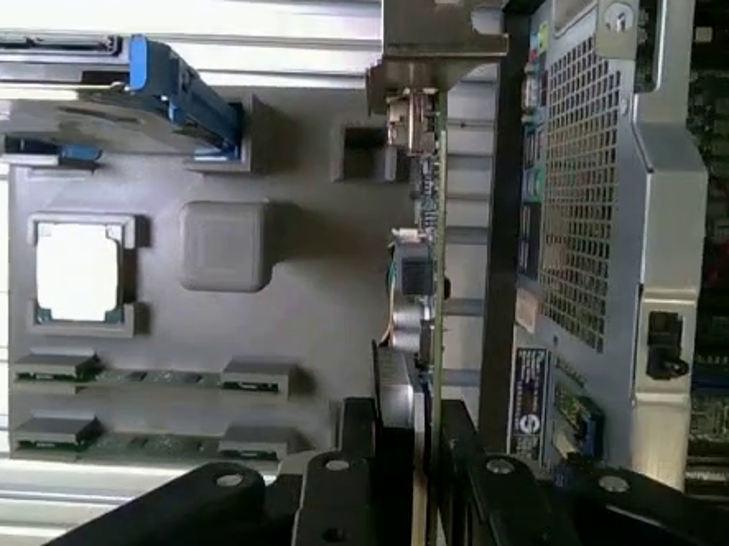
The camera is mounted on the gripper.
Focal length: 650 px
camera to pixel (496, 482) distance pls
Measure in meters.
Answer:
0.107
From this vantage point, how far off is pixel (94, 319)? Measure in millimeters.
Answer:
342
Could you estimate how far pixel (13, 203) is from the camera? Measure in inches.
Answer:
13.7
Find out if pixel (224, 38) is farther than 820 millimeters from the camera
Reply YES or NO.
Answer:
NO.
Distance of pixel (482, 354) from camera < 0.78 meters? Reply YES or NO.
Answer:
YES.
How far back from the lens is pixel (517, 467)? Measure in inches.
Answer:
4.4
